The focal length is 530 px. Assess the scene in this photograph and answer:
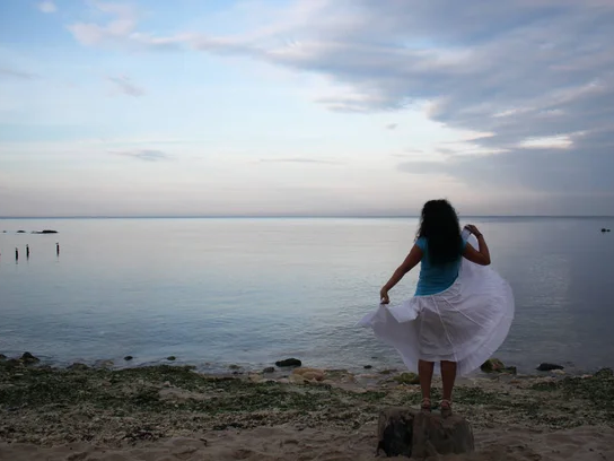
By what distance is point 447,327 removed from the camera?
20.7ft

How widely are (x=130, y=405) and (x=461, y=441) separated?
249 inches

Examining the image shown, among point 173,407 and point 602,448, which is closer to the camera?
point 602,448

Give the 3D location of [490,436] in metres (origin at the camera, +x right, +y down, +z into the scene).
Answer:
(2.53, 2.84, 7.22)

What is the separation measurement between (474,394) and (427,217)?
5647 mm

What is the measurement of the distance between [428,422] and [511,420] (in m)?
2.69

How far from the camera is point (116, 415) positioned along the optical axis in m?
8.95

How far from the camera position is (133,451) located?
6.82 metres

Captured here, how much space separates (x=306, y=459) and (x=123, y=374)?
8.34m

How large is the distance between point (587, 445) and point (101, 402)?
26.6ft

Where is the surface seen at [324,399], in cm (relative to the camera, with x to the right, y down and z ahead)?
(34, 328, 1024)

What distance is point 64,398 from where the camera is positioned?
10.2 metres

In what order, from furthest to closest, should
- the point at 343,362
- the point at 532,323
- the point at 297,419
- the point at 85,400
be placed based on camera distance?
the point at 532,323 → the point at 343,362 → the point at 85,400 → the point at 297,419

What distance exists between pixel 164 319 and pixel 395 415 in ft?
66.4

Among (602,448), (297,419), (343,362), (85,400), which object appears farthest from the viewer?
(343,362)

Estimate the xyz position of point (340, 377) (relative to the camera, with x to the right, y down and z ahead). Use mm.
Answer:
(873, 3851, 13774)

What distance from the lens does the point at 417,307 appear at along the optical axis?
20.7 ft

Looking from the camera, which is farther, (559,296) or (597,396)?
(559,296)

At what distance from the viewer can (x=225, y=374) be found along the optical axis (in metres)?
14.9

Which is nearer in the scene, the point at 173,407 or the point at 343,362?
the point at 173,407

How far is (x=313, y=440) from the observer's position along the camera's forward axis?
7.21 metres

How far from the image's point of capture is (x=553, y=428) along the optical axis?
7642mm

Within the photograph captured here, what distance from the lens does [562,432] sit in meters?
7.40
